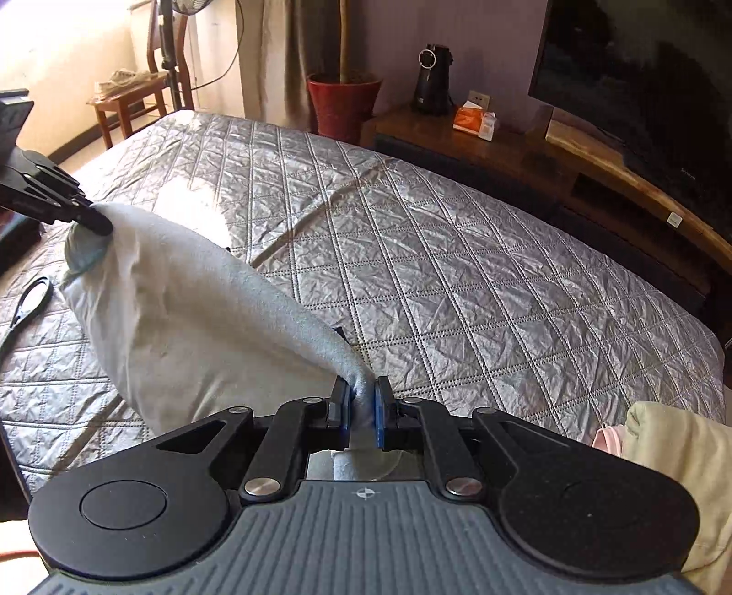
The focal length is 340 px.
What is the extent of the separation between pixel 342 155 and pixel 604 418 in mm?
517

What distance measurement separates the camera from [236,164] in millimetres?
506

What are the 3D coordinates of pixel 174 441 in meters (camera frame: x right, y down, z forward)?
(-0.046, 0.032, 0.069)

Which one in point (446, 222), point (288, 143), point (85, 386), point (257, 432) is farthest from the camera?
point (288, 143)

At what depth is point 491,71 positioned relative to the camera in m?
0.964

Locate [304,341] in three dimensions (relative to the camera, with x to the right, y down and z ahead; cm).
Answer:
(-2.7, 1.5, 15.1)

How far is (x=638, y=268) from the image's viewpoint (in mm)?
688

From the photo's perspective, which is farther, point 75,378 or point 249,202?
point 249,202

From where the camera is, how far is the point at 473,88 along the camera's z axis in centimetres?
105.3

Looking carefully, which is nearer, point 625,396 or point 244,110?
point 625,396

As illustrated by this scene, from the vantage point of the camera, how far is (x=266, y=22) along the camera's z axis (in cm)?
87.7

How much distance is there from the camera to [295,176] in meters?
0.479

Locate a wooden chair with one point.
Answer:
(132, 100)

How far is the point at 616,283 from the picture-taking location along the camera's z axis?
378 millimetres

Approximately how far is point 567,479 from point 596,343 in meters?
0.347

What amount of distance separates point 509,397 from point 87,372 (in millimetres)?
422

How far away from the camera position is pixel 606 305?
1.166 feet

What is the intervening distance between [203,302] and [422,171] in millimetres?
437

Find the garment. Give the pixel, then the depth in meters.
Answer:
(183, 321), 0.162 meters
